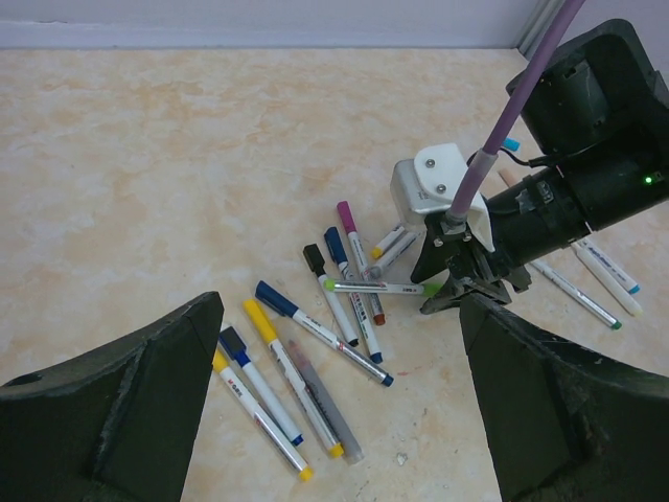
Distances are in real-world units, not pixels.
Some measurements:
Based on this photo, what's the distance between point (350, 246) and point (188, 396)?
30.6 centimetres

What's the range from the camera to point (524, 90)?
20.0 centimetres

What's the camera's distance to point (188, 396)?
11.8 centimetres

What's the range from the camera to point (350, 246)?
41.5 centimetres

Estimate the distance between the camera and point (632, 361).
42.7 centimetres

